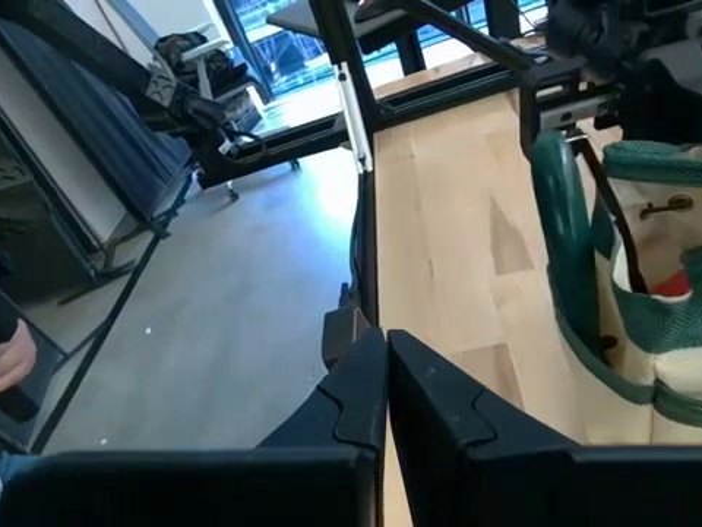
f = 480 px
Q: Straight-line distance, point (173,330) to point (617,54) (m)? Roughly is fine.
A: The distance is about 2.12 m.
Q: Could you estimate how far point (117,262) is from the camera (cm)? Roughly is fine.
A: Estimated at 286 cm.
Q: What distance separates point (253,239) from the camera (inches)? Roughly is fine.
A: It's about 96 in away.
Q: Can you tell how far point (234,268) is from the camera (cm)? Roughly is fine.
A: The depth is 229 cm.
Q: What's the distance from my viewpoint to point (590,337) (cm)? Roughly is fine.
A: That's 18 cm.
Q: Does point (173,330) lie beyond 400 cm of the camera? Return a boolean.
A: False
